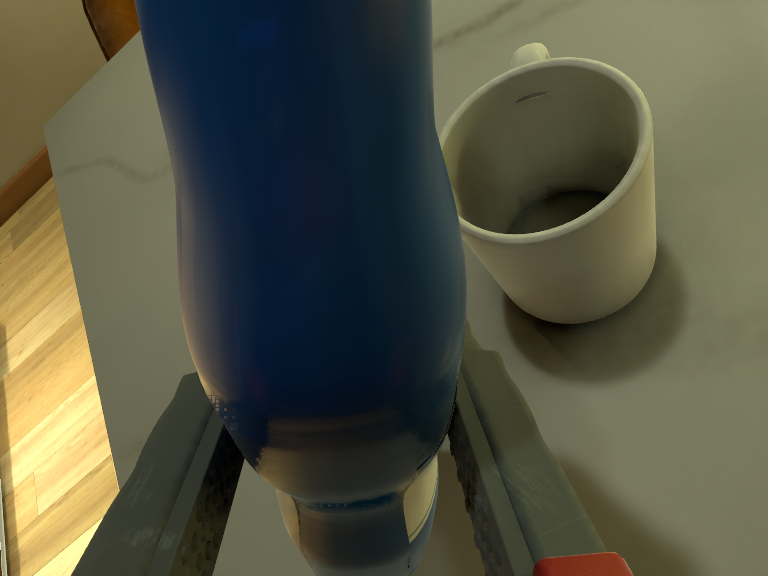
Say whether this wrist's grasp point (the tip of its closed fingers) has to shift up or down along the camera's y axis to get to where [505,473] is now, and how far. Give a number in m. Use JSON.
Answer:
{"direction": "down", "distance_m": 0.019}

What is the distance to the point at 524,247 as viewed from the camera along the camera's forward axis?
0.186m

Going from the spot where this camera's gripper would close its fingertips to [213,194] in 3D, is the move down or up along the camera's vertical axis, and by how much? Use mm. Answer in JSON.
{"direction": "up", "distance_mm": 23}

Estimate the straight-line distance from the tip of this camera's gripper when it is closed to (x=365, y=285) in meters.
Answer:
0.104

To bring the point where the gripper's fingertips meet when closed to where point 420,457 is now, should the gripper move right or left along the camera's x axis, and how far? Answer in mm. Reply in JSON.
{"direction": "right", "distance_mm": 18}

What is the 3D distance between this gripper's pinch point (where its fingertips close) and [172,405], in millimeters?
63

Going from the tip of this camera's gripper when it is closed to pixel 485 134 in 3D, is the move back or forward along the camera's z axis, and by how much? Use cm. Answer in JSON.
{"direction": "forward", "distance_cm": 6.6}

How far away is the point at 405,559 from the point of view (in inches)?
6.09

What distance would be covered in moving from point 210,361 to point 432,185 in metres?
0.038

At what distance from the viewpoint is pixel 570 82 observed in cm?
21.1

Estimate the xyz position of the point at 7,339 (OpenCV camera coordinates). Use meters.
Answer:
(-1.325, 0.181, 1.892)

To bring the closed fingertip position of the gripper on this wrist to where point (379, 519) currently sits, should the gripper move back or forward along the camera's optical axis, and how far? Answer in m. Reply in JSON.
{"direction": "back", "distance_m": 0.036}

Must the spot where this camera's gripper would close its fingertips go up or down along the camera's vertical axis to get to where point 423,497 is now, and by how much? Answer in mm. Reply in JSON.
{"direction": "down", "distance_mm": 43}

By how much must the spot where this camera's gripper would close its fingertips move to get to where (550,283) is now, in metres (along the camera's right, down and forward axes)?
(0.078, -0.014, 0.046)

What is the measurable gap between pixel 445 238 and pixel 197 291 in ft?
0.111

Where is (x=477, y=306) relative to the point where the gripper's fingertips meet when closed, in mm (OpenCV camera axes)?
(62, -2, 120)

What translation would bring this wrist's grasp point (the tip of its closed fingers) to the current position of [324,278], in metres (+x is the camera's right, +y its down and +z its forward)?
(0.005, -0.013, -0.104)

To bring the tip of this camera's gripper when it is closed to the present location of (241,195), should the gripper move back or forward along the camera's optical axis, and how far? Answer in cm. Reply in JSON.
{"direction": "back", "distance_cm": 10.9}

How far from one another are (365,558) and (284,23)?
5.29 inches

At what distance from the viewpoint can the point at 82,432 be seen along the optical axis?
1527 millimetres
